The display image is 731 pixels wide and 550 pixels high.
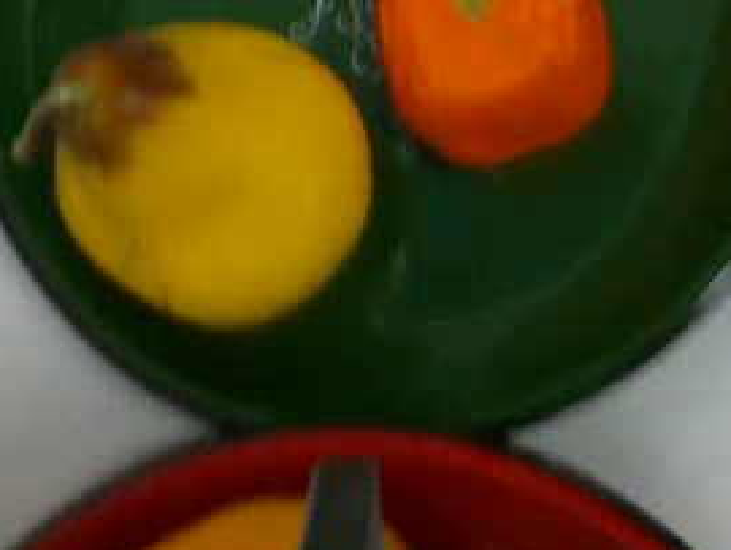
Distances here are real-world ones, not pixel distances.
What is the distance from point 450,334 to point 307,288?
0.147ft

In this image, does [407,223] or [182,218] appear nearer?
[182,218]

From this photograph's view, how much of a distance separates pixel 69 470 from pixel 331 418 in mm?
81

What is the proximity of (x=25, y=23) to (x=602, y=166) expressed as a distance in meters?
0.162

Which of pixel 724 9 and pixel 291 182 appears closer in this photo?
pixel 291 182

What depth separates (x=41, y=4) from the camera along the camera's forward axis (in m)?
0.461

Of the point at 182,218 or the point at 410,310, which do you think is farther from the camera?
the point at 410,310

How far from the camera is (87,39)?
18.28 inches

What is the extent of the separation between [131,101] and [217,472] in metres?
0.093

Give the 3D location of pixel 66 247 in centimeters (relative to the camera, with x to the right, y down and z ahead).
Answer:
(-7.6, -0.7, 42.5)

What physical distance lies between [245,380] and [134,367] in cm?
2.8

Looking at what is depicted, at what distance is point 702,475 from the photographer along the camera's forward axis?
0.416 meters

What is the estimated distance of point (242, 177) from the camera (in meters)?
0.382

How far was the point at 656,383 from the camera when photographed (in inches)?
16.64

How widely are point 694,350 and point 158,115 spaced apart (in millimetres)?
152

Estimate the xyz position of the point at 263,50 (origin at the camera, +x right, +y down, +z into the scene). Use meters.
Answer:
(-0.025, -0.055, 0.402)

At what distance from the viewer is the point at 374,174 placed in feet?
1.457

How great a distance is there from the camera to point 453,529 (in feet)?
1.325

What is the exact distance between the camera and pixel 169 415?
44.3cm

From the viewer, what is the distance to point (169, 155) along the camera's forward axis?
1.225 ft

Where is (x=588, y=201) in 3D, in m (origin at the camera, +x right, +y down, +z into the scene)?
(0.059, -0.019, 0.431)
